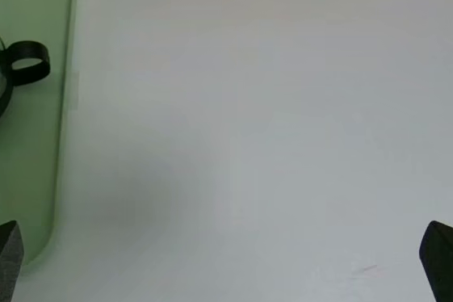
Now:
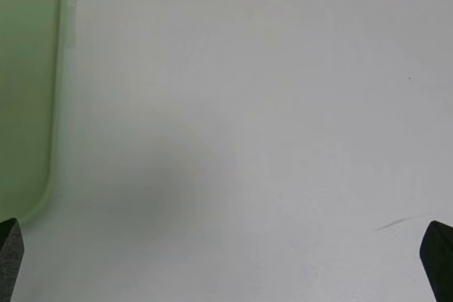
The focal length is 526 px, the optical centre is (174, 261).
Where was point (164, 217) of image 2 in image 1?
[157, 263]
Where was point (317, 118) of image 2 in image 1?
[296, 174]
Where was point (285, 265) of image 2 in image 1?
out of view
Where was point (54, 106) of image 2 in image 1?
[58, 161]
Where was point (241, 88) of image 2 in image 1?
[227, 146]
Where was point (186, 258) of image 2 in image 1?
[177, 300]
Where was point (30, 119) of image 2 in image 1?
[36, 173]
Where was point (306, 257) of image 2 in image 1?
[286, 300]
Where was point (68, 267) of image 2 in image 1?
out of view
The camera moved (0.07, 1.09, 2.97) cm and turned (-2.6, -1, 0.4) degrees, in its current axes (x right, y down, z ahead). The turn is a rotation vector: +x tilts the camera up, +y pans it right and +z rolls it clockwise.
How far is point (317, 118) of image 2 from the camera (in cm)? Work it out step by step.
Match in image 1: (296, 174)
Lens distortion: small
Without the rotation = (296, 174) rotated by (2.6, 1, -0.4) degrees = (306, 148)
Shift in y = 148 − 118 = 30 px
Pixels from centre = 148 − 261 = -113 px
Depth = (focal length × move down − pixels from centre × move ahead) ÷ shift = (526 × 1.09 − (-113) × 2.97) ÷ 30 = (573.34 − (-335.61)) ÷ 30 = 908.95 ÷ 30 = 30.3 cm
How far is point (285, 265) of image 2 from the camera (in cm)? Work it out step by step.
Match in image 1: out of view, so can't triangulate
Estimated depth ≈ 30.2 cm
